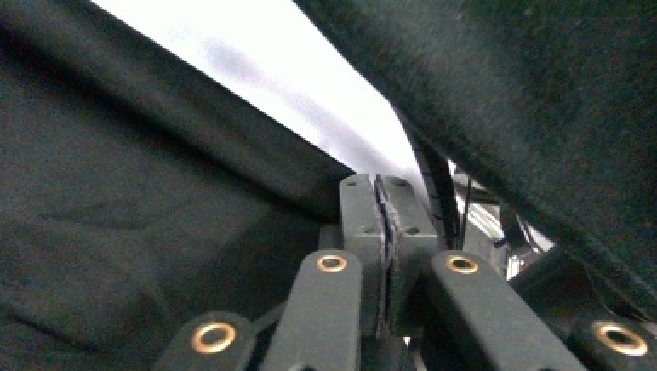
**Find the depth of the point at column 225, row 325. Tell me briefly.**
Estimated at 5.8 cm.

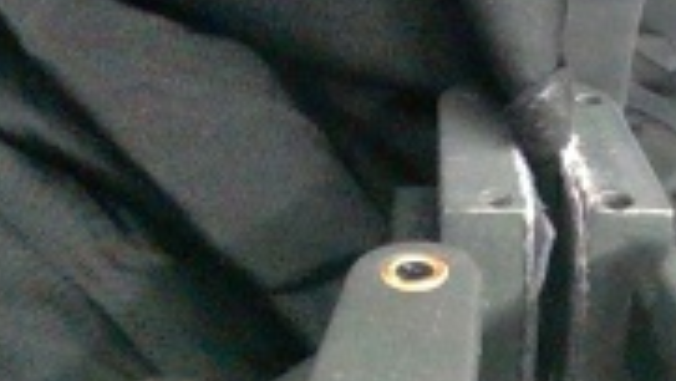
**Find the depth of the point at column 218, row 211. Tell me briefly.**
Estimated at 9.8 cm.

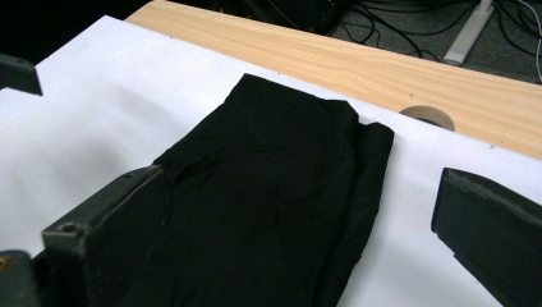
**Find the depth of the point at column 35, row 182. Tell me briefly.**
Estimated at 29.4 cm.

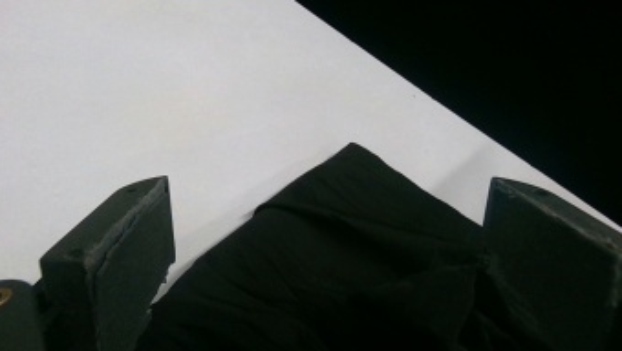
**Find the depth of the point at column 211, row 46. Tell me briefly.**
Estimated at 32.7 cm.

